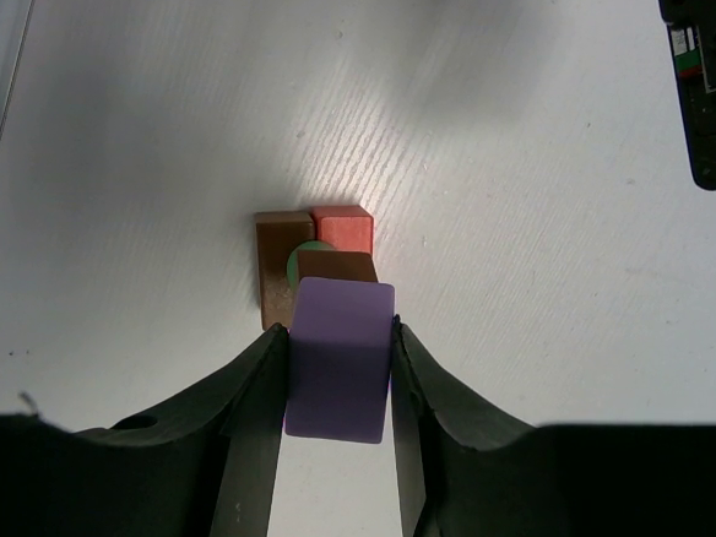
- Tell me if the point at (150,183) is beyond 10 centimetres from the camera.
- yep
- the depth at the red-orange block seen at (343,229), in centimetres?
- It's roughly 25.2 centimetres from the lens.
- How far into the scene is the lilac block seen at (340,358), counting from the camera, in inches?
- 5.4 inches or so.
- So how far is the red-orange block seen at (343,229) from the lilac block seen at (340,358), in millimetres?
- I'd say 124 millimetres.
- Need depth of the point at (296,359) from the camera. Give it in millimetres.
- It's 137 millimetres away.
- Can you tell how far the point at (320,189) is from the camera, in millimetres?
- Approximately 273 millimetres.
